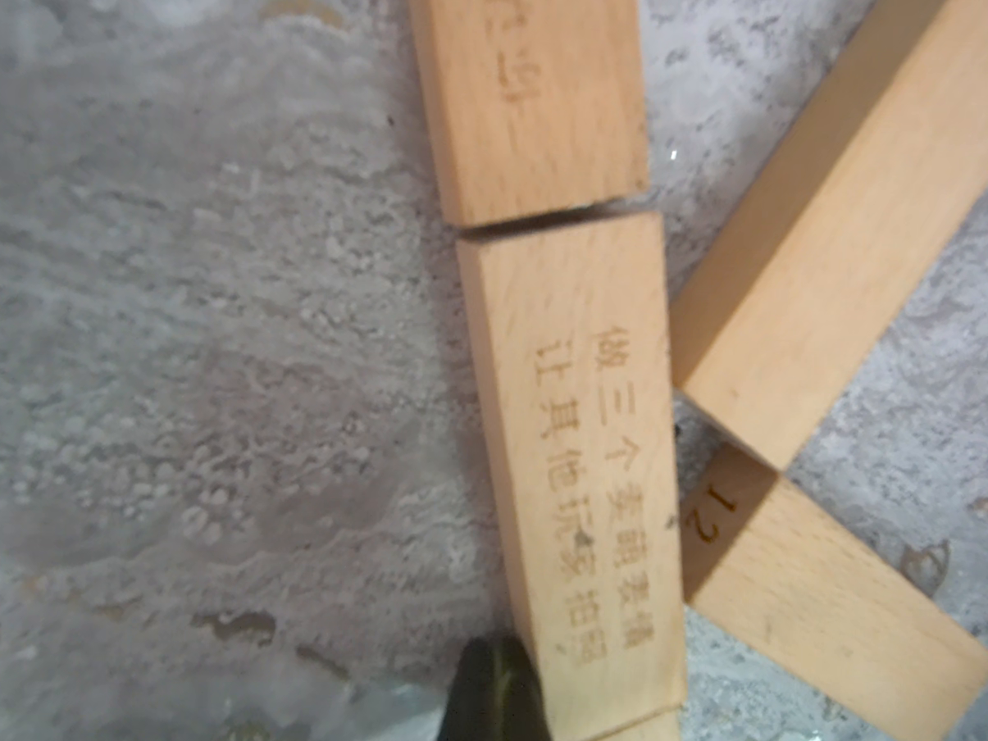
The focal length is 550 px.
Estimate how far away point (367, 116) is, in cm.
7.2
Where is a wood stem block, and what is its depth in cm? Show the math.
Pixel: (967, 44)
Endpoints: (796, 120), (954, 230)
Span in pixels = √((954 - 796)² + (230 - 120)²) = 193 px
Real span ≈ 2.8 cm
Distance = focal length × real span / span in pixels = 550 × 2.8 / 193 = 8.0 cm
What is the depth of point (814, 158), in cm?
7.9
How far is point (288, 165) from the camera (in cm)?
7.1
